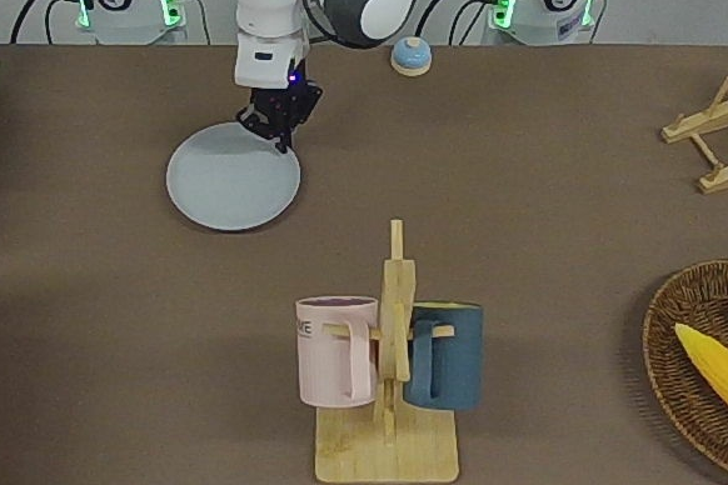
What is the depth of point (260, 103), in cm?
101.4
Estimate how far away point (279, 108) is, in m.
1.031
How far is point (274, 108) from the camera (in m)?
1.026
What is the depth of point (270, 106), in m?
1.029
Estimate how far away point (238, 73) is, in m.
0.915
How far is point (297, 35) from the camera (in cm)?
93.2
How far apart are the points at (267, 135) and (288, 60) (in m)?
0.165
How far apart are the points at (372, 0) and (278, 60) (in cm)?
14.8
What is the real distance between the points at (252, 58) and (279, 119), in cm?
14.3
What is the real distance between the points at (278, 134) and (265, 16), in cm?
21.6
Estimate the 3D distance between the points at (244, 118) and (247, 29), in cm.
14.4
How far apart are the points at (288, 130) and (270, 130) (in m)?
0.028
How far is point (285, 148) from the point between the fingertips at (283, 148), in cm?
1.4
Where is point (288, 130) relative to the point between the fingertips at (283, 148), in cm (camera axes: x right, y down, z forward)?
1.0, -2.3, -3.7
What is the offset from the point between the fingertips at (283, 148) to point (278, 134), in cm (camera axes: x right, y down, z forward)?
-0.3, -1.7, -4.5
